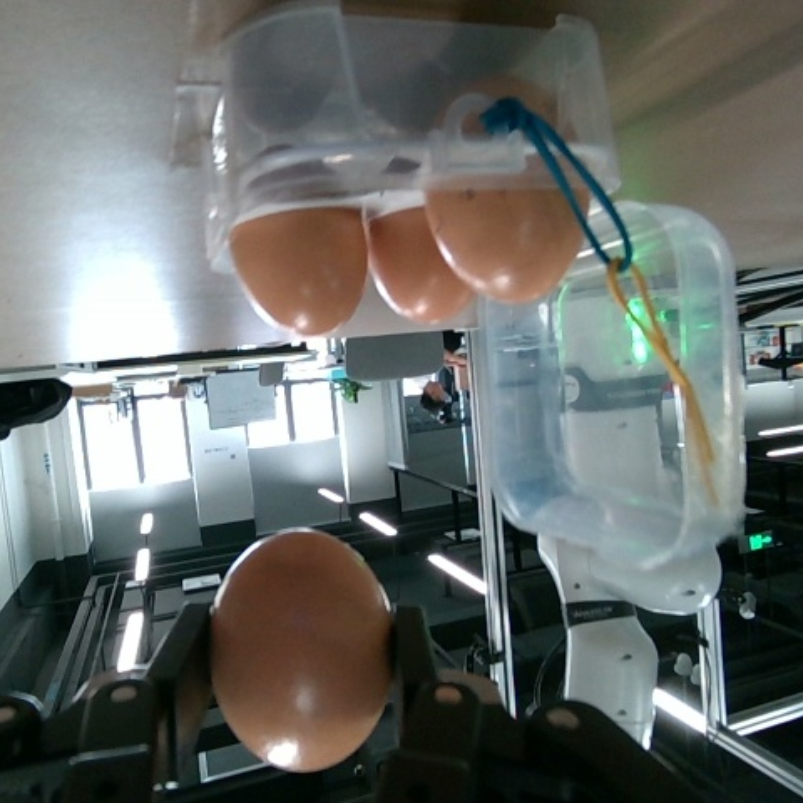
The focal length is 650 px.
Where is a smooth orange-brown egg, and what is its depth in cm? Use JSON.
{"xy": [301, 623], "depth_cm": 13.7}
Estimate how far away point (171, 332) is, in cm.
74.7
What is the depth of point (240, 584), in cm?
14.6
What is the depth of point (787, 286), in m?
0.75
